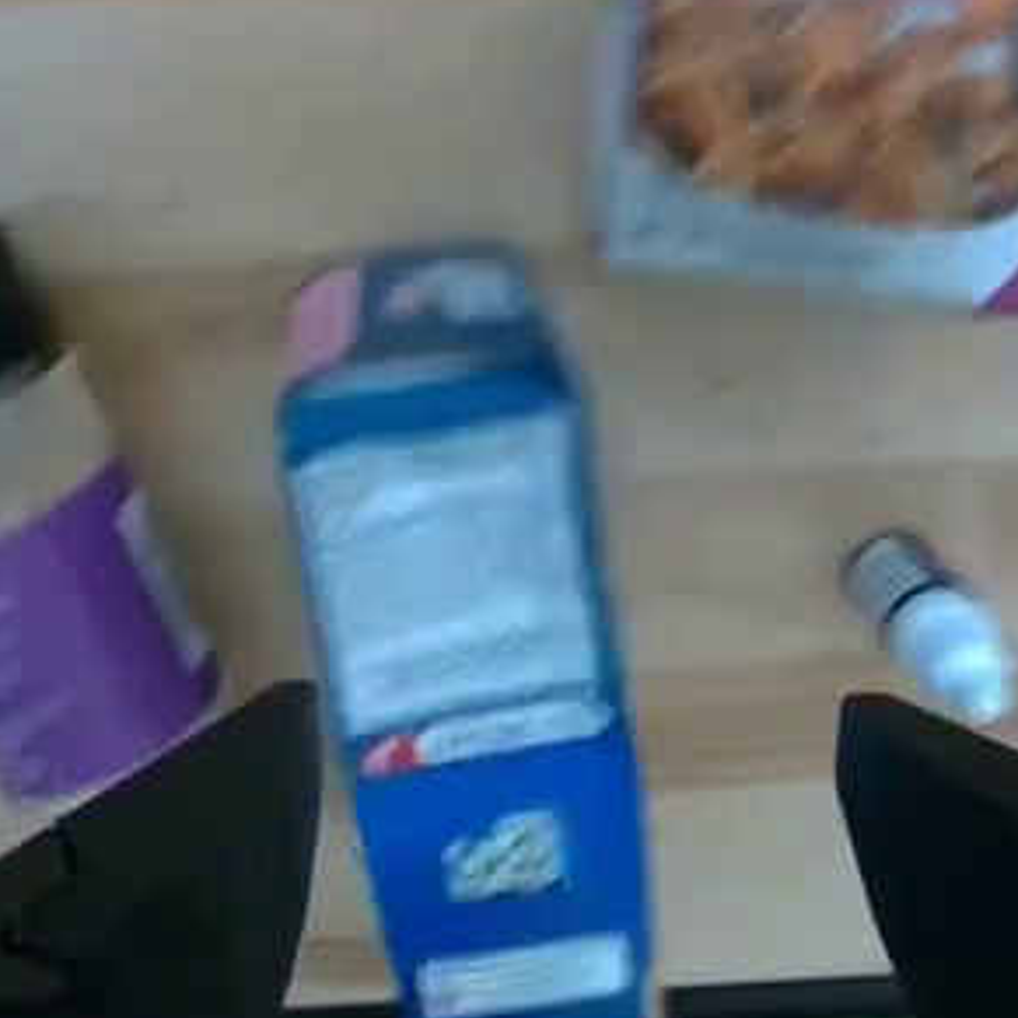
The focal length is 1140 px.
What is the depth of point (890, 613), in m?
0.214
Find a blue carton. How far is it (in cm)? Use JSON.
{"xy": [453, 701], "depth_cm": 15.8}
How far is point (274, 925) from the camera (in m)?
0.091
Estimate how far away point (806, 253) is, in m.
0.166
